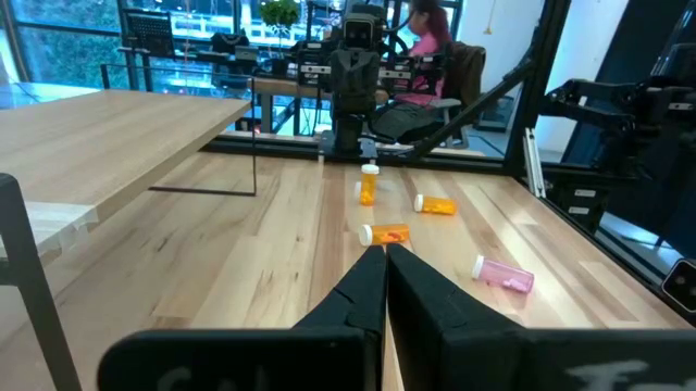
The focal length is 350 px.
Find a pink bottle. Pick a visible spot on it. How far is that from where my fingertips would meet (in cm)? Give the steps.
Where the fingertips would meet: at (384, 260), depth ≈ 11.0 cm
Pink bottle: at (513, 278), depth ≈ 39.8 cm
Ahead = object depth - fingertip depth = 39.8 - 11.0 = 28.8 cm
Right of the fingertips ≈ 17.4 cm
Down from the fingertips ≈ 7.1 cm
Straight-line distance = sqrt(ahead^2 + right^2 + down^2) = sqrt(28.8^2 + 17.4^2 + 7.1^2) = 34.4 cm
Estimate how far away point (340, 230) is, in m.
0.489
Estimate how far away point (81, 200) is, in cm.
20.1
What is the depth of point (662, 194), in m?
2.492
